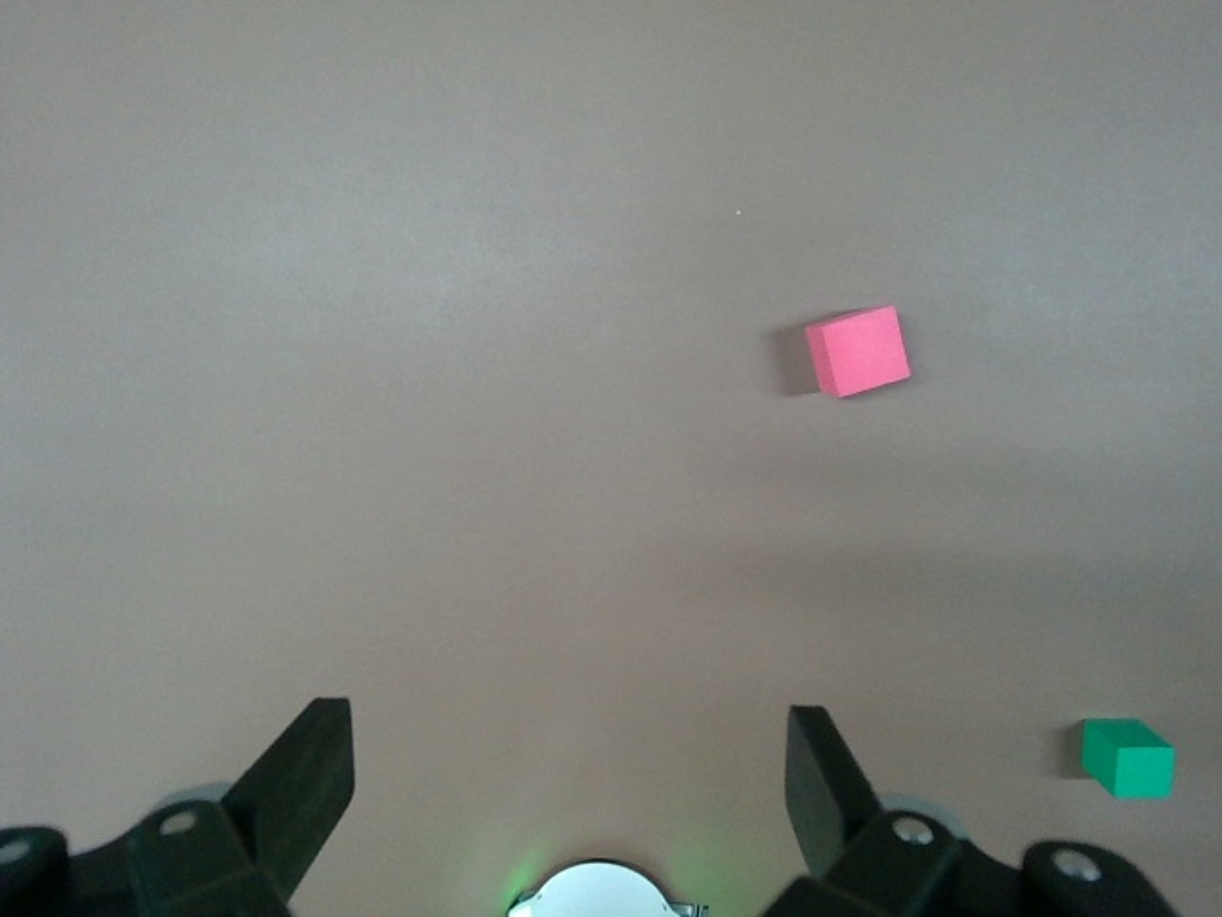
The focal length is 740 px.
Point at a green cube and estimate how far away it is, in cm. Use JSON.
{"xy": [1127, 755], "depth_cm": 65.1}
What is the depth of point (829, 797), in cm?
11.8
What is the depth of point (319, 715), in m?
0.136
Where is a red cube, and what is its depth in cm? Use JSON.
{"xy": [860, 352], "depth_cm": 59.1}
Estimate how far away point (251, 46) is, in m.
0.623
